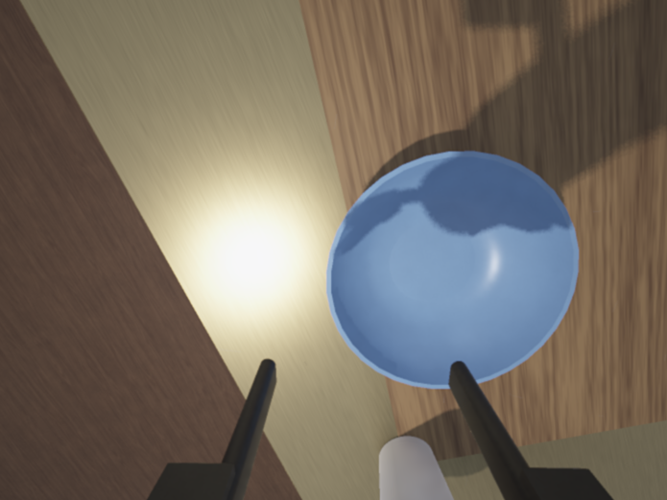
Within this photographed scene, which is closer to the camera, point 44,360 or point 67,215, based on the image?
point 67,215

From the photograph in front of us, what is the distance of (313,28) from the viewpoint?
0.202 m

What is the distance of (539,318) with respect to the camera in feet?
0.692

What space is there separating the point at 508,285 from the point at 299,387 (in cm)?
18.6

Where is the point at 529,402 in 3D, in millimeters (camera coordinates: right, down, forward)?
(169, 132, 270)

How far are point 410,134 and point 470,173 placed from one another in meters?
0.050

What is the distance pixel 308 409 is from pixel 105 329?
3.719ft

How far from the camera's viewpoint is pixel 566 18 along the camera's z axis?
19.8cm

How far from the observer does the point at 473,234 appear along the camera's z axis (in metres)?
0.229

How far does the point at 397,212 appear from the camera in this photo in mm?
222

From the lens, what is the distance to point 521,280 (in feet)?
0.728

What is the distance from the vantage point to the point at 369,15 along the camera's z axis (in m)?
0.200

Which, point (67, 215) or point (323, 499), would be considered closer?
point (323, 499)

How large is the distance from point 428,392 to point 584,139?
0.225 metres

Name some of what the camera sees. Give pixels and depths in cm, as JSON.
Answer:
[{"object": "bowl", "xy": [452, 268], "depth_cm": 23.6}]

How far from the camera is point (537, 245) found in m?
0.209

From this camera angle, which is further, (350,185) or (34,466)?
(34,466)

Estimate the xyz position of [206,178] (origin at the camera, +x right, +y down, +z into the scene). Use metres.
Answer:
(-0.091, -0.052, 0.228)
